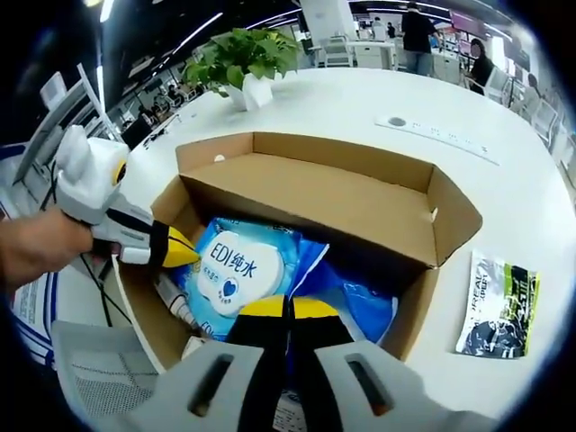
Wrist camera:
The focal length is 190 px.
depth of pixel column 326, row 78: 63 cm.
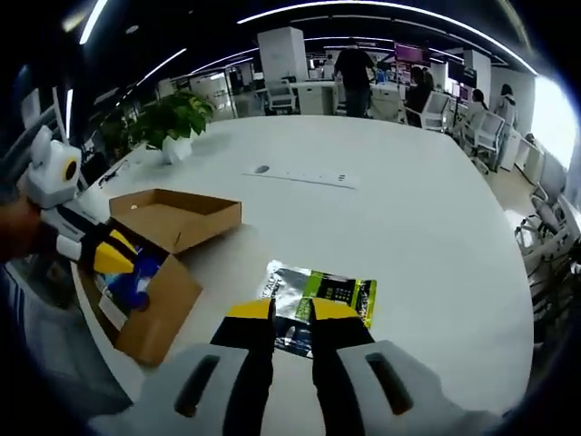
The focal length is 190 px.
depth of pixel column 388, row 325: 19 cm.
